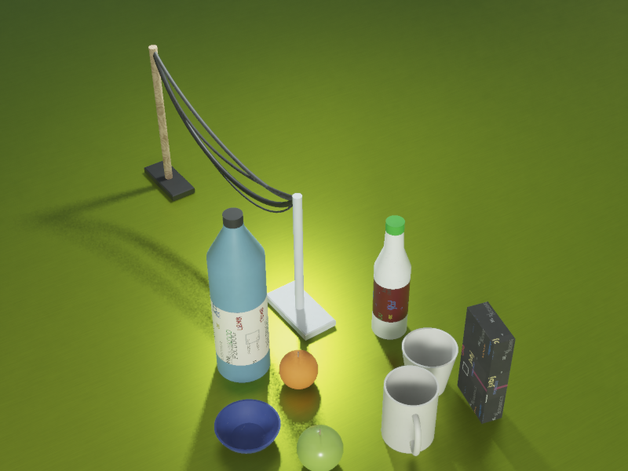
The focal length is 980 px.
**Question:** Next: point x=565, y=8 or the bowl at x=247, y=425, which is closer to the camera?
**Answer:** bowl at x=247, y=425

**Question:** Compute the norm of the vector from the box at x=485, y=362 to the bottle at x=392, y=283. (in m)
**Answer:** 0.21

**Question:** How far from the camera would you say point x=516, y=222 is? (in m)
**Answer:** 1.90

**Question:** So how far away from us is the bottle at x=392, y=283 in this picture? (in m)
**Answer:** 1.57

**Question:** What is the distance between point x=516, y=222 and the bowl at x=247, y=425, measured point to point? (in m)
**Answer:** 0.71

**Question:** how far between point x=155, y=169 and the cup at x=431, y=352
(in m)
**Answer:** 0.75

**Question:** From the camera's point of view, which is nearer: the cup at x=431, y=352 or point x=155, y=169?
**Answer:** cup at x=431, y=352

